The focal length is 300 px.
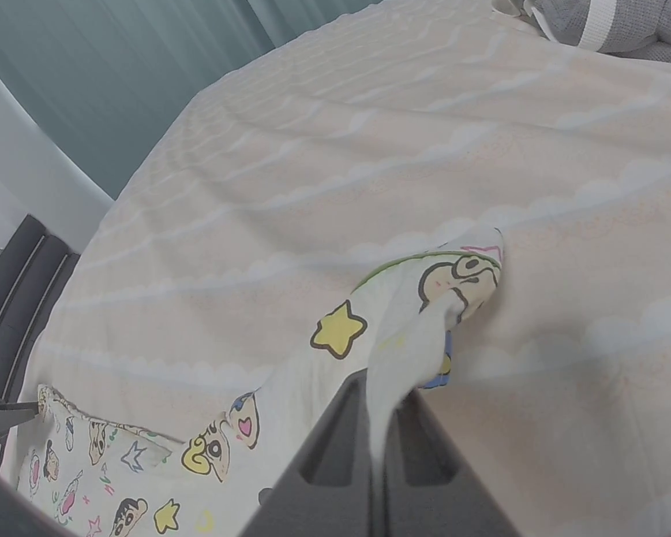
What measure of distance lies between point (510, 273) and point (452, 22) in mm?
398

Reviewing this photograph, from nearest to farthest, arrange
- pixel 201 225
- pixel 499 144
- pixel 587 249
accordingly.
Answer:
pixel 587 249 < pixel 499 144 < pixel 201 225

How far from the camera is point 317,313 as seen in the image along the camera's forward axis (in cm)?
17.2

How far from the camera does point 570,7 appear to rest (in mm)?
160

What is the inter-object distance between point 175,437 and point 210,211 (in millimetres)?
215

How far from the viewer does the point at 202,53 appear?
40.56 inches

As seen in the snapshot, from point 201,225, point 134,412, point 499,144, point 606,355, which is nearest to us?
point 606,355

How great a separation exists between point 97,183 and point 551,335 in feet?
7.78

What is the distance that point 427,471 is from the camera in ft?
0.19

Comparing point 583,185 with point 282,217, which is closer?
point 583,185

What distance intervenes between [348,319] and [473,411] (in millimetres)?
65

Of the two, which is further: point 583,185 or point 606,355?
point 583,185

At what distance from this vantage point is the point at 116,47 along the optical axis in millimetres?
981

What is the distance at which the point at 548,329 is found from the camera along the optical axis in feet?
0.36

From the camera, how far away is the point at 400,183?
193 millimetres

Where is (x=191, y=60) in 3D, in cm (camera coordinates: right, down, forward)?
(-66.7, -87.9, 106.2)

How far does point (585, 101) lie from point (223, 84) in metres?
0.94

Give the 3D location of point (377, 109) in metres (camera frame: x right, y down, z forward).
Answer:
(0.037, -0.148, 0.253)

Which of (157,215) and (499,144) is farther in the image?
(157,215)

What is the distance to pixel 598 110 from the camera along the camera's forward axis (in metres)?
0.14

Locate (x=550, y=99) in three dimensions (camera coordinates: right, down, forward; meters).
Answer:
(0.158, -0.121, 0.163)

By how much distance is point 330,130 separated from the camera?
277 mm

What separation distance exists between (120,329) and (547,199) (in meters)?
0.38
